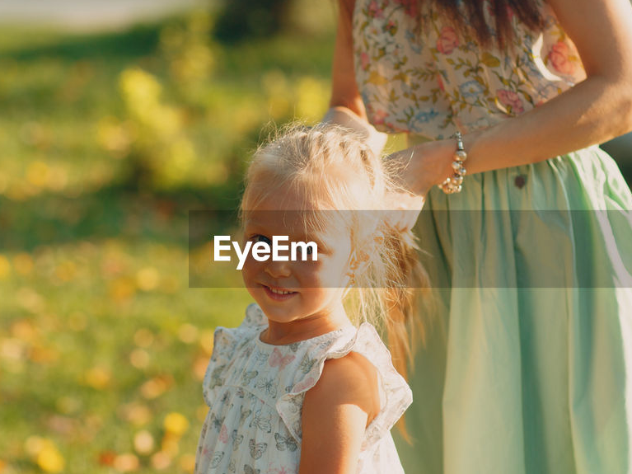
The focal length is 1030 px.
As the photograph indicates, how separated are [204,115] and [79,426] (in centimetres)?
399

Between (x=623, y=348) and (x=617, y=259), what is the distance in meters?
0.15

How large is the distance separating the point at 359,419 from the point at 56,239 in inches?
168

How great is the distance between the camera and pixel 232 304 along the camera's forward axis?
4.77 metres

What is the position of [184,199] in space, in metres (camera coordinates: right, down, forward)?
(-0.77, -0.22, 6.05)

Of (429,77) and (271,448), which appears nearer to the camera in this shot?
(271,448)

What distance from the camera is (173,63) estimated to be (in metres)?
8.19

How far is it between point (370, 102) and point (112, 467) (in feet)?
6.38

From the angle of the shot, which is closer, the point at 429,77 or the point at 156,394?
the point at 429,77

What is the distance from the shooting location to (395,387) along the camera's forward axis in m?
1.53

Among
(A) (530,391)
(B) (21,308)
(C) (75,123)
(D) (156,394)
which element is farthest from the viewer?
(C) (75,123)

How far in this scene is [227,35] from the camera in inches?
353

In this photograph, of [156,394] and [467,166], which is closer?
[467,166]

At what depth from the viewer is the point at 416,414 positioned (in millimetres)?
1929

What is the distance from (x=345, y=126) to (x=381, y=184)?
1.03 ft

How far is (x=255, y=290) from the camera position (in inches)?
59.2

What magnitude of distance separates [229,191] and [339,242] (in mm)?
4634

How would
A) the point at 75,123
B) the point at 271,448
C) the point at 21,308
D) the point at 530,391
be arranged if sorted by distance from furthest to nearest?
the point at 75,123 → the point at 21,308 → the point at 530,391 → the point at 271,448

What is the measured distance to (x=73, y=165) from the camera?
657 centimetres

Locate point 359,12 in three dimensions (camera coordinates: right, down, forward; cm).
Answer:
(8, -41, 190)

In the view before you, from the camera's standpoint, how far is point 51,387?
3.90 meters

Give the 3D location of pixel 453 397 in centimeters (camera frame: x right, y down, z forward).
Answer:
(24, 28, 179)

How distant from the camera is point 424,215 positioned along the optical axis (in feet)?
6.12
